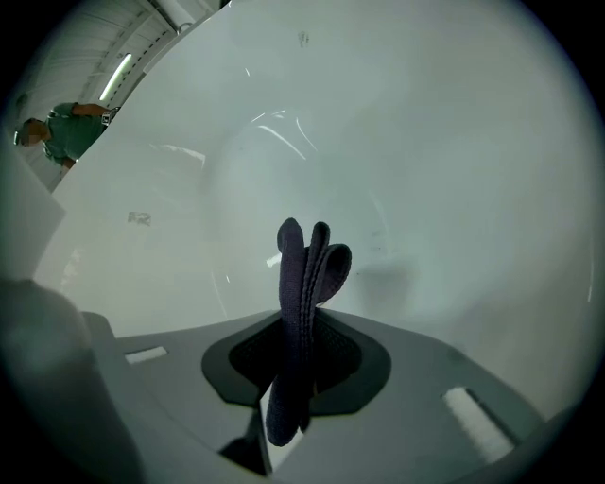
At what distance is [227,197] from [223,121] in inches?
14.89

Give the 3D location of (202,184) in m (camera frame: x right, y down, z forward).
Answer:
(-0.374, -0.210, 0.458)

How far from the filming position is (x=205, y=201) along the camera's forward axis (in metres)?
0.417

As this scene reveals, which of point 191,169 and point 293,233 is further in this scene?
point 191,169

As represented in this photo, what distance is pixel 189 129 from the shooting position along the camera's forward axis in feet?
1.380

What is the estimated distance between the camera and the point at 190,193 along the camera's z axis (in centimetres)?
40.0

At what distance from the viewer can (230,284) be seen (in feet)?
0.964

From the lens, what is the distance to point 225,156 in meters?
0.499

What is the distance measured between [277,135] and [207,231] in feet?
1.174

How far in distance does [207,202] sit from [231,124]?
0.371 metres

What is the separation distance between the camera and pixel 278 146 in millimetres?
375

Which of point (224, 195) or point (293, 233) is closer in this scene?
point (293, 233)

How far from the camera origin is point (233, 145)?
0.491 m

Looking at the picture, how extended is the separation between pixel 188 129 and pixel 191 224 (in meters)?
0.473

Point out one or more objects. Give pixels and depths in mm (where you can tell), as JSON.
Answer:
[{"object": "cloth", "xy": [304, 279], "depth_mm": 97}, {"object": "person", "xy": [66, 133]}]

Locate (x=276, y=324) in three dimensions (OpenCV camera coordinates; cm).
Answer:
(-1.7, 5.6, 8.6)

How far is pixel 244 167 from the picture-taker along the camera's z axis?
42.8 centimetres
